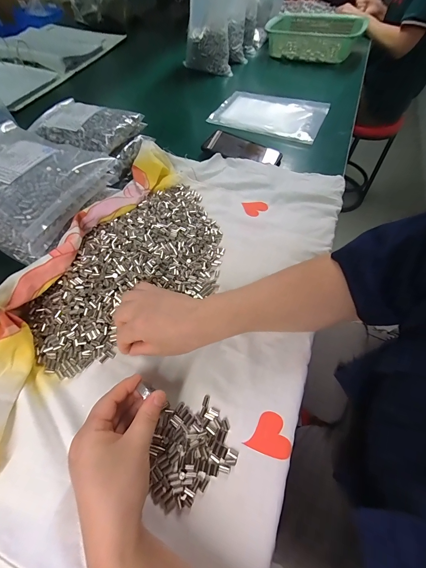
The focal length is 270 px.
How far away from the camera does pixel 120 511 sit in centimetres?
19.2

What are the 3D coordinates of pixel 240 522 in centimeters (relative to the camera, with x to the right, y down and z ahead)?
(2.5, 22.1, 25.0)

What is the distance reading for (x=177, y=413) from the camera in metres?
0.295

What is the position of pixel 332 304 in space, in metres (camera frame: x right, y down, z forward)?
(0.138, 0.024, 0.316)

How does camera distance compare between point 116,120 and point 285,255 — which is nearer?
point 285,255

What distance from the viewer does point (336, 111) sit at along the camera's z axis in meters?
0.681

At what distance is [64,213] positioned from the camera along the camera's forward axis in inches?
15.01

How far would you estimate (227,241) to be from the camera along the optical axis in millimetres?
438

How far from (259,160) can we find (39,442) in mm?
574

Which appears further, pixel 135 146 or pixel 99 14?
pixel 99 14

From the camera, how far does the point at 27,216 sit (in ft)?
1.078

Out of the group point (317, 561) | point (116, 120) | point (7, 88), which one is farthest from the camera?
point (7, 88)

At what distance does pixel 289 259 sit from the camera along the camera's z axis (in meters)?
0.419

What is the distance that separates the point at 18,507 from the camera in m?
0.242

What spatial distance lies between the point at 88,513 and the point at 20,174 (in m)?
0.396

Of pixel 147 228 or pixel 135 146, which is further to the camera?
pixel 135 146

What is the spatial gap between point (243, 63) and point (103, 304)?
991 mm

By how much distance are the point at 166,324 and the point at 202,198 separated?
0.297m

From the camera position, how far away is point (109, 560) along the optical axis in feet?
0.582

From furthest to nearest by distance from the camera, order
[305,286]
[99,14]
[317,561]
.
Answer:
[99,14], [317,561], [305,286]

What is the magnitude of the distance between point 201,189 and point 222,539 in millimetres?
492

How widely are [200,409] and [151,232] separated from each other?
261mm

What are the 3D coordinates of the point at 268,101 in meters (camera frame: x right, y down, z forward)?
(0.145, -0.478, 0.700)
